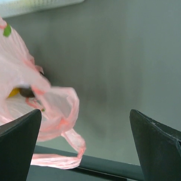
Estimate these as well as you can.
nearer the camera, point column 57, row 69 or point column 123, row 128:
Point column 123, row 128
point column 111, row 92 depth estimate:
12 inches
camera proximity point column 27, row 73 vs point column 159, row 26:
Point column 27, row 73
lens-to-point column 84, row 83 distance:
12 inches
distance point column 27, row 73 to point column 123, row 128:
8 inches
